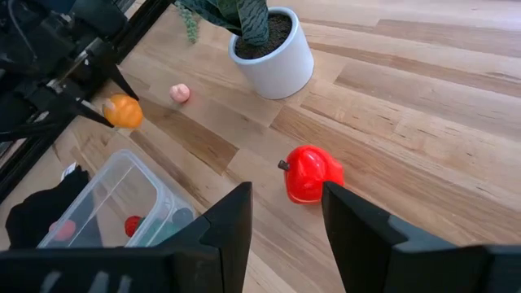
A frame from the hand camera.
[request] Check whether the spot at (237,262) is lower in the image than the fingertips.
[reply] Yes
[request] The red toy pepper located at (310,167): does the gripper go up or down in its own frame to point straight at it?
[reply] Down
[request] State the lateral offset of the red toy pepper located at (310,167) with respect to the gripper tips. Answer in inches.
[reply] 1.2 inches to the right
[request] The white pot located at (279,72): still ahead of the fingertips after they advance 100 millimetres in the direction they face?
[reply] Yes
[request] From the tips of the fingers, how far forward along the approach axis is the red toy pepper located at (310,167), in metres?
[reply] Roughly 0.129 metres
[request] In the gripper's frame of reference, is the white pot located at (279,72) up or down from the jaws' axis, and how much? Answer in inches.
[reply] 1.1 inches up
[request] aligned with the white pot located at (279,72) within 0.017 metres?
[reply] No
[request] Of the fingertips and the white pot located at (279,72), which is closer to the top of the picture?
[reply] The white pot located at (279,72)
